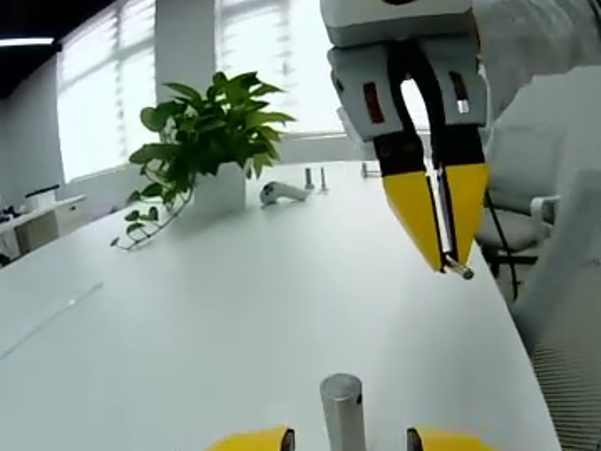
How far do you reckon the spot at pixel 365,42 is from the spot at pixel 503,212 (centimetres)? 178.3 centimetres
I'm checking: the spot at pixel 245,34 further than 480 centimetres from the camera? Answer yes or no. no
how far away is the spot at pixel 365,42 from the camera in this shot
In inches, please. 6.7 inches
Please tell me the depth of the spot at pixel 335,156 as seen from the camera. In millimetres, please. 2392 millimetres
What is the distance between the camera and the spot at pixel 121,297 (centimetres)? 44.3 centimetres
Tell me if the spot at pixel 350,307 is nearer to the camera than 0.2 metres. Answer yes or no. no
